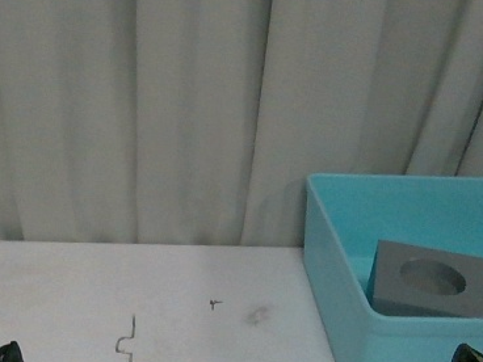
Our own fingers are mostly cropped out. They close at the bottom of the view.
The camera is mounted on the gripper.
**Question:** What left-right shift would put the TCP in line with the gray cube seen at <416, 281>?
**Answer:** 7.5 inches to the right

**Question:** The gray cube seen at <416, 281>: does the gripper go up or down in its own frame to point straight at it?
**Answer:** down

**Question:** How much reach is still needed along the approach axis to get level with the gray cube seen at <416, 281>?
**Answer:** 11.0 inches

